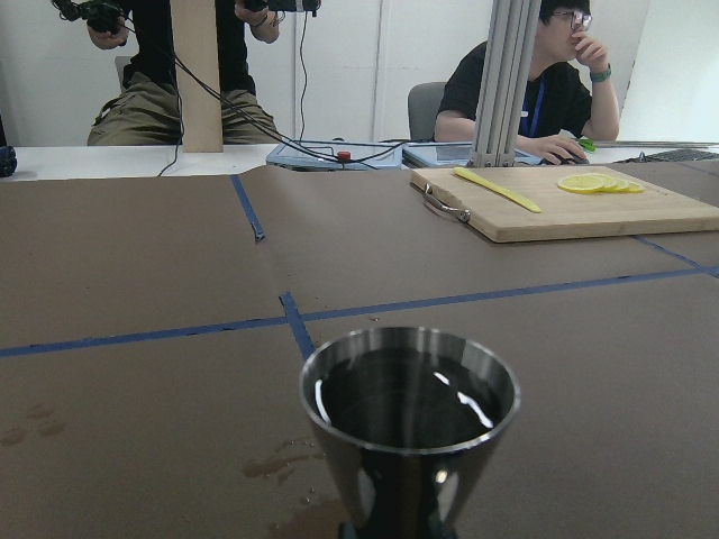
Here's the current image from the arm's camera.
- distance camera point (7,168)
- 99 cm, roughly.
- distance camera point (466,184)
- 67 cm, roughly.
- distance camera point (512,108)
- 78 cm, roughly.
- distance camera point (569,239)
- 56 cm, roughly.
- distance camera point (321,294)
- 42 cm, roughly.
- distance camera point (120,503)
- 23 cm, roughly.
